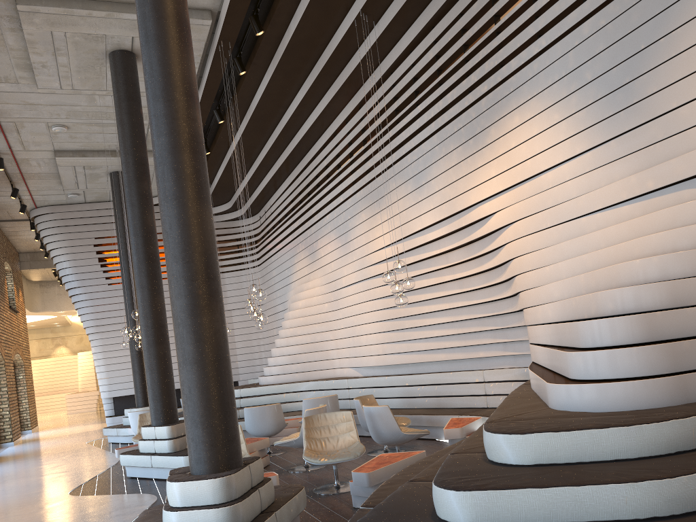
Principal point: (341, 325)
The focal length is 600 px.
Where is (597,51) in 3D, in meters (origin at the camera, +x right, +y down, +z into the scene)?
(2.12, -2.27, 4.96)

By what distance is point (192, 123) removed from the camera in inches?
169

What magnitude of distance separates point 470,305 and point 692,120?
4.23 m

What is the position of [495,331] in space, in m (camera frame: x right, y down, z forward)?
(2.03, 0.07, 7.87)

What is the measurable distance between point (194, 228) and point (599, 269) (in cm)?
296

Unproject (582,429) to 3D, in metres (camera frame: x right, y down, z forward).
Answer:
(1.20, 0.51, 2.98)

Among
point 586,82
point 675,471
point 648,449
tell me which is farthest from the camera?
point 586,82

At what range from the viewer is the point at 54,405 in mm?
31762

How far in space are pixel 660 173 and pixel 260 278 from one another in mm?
12571

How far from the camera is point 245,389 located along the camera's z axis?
1169 centimetres

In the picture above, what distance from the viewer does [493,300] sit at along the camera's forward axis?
7.43 m

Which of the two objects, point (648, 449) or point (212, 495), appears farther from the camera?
point (212, 495)

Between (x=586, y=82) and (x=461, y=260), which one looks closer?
(x=586, y=82)

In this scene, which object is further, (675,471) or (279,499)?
(279,499)

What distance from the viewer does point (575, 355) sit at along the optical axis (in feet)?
12.0

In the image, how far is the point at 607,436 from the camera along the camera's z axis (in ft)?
9.66

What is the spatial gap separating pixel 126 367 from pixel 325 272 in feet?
25.2

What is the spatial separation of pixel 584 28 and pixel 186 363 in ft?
14.0

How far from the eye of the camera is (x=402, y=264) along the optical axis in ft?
24.3

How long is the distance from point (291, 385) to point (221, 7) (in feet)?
21.0

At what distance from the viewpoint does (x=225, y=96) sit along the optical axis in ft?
34.5

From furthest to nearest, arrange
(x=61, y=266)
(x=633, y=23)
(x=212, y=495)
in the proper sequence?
(x=61, y=266)
(x=633, y=23)
(x=212, y=495)

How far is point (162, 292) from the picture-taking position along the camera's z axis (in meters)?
8.46
